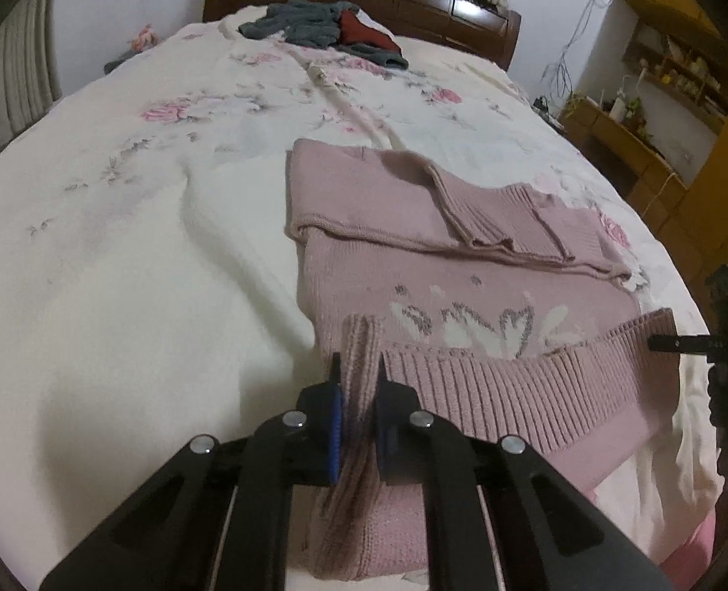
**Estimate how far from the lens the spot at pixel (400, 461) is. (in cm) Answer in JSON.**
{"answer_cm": 6.8}

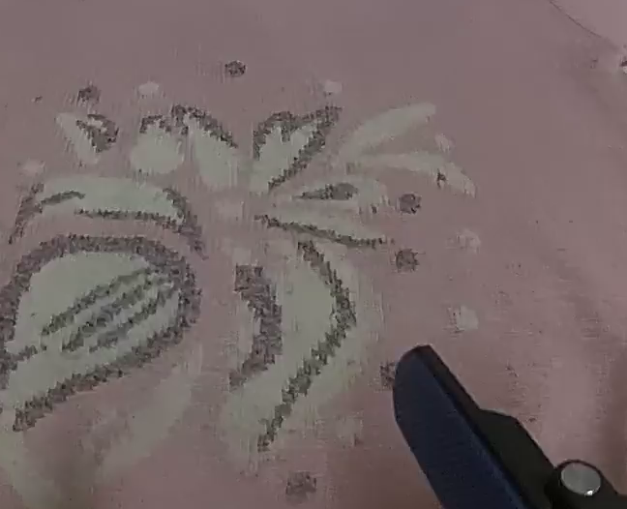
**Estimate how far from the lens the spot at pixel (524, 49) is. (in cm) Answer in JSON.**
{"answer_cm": 37.6}

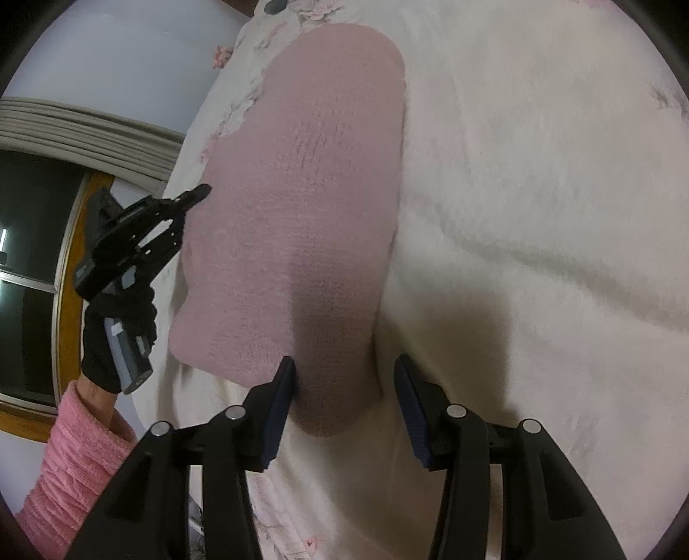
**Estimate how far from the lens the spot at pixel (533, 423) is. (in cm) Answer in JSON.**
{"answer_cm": 6.2}

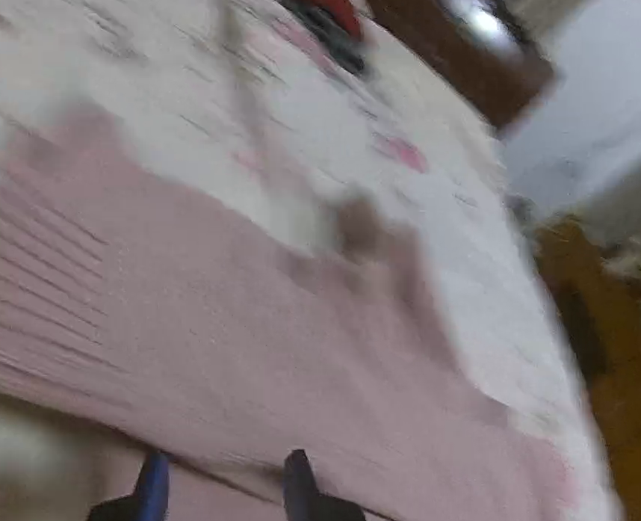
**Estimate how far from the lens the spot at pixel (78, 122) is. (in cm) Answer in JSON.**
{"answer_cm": 24.1}

